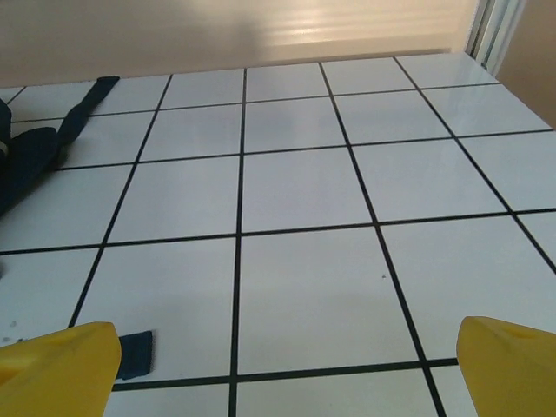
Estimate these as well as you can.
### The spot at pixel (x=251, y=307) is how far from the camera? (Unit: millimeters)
approximately 207 mm

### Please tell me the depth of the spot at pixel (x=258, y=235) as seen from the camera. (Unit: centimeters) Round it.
approximately 25 cm

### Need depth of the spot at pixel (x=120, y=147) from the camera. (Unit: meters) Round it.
approximately 0.34 m

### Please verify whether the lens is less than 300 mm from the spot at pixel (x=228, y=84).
no

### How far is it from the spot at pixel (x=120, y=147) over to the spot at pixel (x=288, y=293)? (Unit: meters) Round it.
approximately 0.24 m

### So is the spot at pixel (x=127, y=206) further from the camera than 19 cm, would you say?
yes

